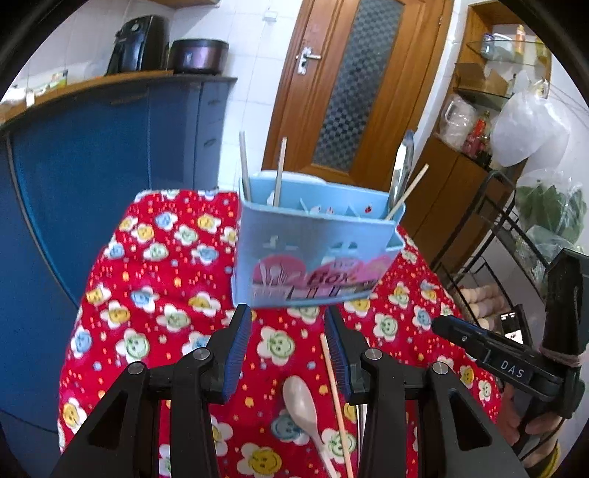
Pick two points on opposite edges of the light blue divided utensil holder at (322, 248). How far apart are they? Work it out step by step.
Physical size ~ 13.9 cm
Edge pixels: (314, 305), (324, 184)
Apparent size = sqrt((324 - 314)**2 + (305 - 184)**2) = 121 px
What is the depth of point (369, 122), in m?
1.15
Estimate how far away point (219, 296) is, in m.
0.27
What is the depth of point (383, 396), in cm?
5.5
